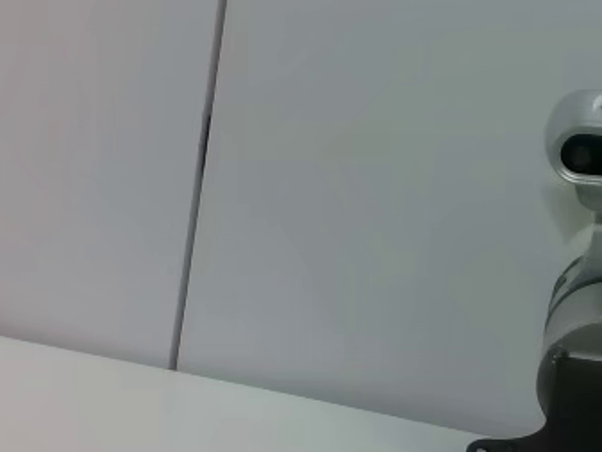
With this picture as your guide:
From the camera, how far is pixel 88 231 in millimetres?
857

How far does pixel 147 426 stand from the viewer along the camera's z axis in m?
0.74

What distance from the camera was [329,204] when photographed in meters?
0.82

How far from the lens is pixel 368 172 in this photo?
0.82m

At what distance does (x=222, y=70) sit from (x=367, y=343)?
0.23m

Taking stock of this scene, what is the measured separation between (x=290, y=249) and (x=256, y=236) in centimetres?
2.8

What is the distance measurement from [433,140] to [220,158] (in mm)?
161

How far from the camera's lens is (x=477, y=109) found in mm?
797

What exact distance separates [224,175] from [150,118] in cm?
6.9

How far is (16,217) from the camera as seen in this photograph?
86.5 cm

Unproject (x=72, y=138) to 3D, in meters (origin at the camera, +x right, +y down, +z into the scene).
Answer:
(-0.173, -0.066, 0.847)

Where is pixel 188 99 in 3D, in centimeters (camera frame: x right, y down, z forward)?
(-8.4, -9.5, 82.8)

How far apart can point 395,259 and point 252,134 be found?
14.4 cm

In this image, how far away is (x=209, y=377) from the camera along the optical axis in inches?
33.80

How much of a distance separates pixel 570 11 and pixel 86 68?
360 mm

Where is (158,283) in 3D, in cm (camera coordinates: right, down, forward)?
(-11.1, 4.5, 85.5)

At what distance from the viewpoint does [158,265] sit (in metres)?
0.85

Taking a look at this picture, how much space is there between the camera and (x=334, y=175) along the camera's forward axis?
2.692 feet
